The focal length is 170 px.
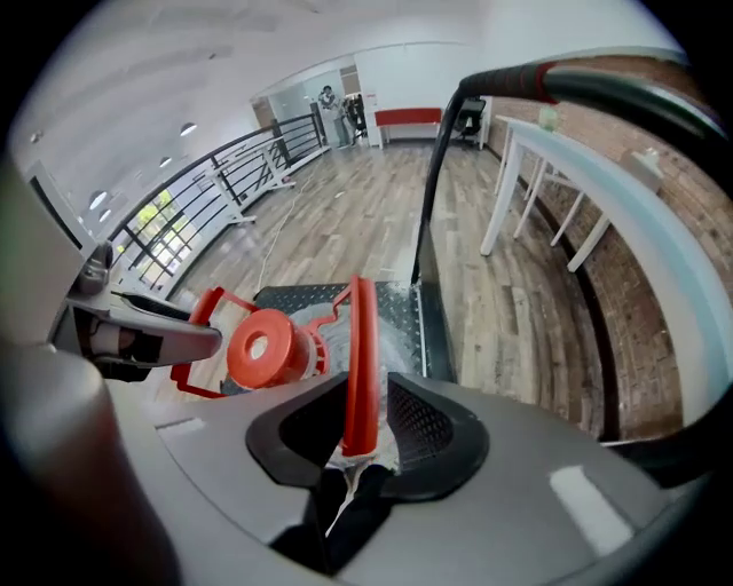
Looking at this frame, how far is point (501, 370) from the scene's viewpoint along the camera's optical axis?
1.935ft

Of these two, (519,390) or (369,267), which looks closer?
(519,390)

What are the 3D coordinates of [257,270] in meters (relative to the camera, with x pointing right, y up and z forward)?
(-0.892, 0.141, 1.203)

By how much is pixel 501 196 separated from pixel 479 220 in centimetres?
53.3

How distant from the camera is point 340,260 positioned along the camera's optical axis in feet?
3.645

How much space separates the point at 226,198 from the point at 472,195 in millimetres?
2653

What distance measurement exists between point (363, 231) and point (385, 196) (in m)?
0.585

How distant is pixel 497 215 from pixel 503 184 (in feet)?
0.537

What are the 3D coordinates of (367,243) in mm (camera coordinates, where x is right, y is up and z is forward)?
(-28, 315, 1170)

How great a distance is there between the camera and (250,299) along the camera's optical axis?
40.94 inches

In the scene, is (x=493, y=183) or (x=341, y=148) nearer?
(x=493, y=183)

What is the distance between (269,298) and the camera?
0.795 metres

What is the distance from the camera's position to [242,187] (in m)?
2.063

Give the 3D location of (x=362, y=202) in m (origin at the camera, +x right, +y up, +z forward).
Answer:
(-0.083, 0.828, 1.543)

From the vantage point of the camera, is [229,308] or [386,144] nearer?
[229,308]

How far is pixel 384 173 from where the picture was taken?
1.939m

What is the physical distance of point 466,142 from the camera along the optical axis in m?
2.627

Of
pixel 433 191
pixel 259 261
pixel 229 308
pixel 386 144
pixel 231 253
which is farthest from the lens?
pixel 386 144

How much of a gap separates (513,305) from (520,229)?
23.23 inches

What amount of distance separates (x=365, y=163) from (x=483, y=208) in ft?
6.457

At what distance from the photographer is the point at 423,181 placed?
5.460 ft

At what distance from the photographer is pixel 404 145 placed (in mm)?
2798

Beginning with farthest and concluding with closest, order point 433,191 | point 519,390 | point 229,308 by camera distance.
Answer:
point 229,308, point 519,390, point 433,191
